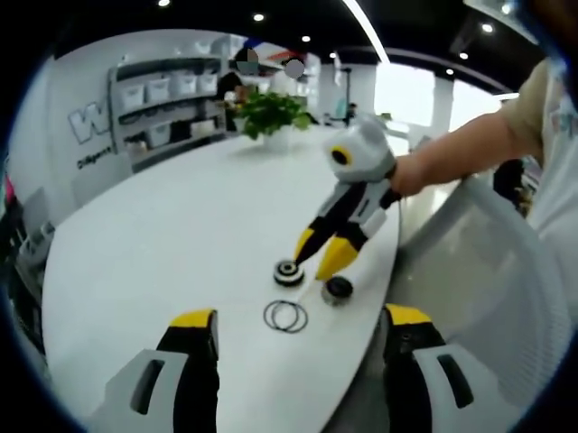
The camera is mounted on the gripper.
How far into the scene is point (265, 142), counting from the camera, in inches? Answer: About 33.9 in.
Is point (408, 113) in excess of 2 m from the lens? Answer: Yes.
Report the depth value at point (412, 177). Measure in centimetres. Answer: About 21.7 cm.
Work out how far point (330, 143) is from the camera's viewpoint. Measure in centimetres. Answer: About 21.3 cm.
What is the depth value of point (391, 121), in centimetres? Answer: About 371.8 cm.
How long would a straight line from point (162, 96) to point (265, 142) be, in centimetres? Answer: About 166.9 cm.
